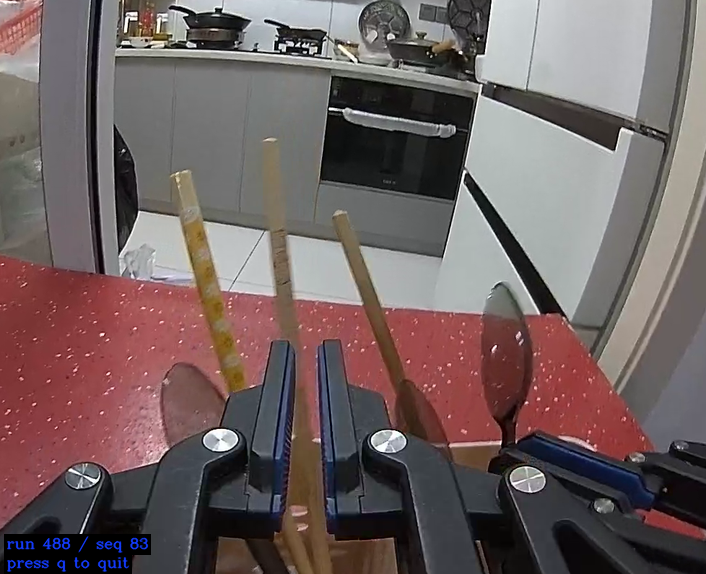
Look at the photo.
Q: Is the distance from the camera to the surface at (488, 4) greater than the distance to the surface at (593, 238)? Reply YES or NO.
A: YES
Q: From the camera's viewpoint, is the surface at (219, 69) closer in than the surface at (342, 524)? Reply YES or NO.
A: NO
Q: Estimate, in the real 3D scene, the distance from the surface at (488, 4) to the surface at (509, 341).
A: Best guess: 2292 millimeters.
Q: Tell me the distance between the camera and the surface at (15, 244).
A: I'd say 572 millimeters.
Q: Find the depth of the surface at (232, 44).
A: Around 1747 millimeters.
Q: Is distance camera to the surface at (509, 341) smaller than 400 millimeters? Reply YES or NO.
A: YES
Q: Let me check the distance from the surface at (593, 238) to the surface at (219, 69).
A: Close to 1639 millimeters.
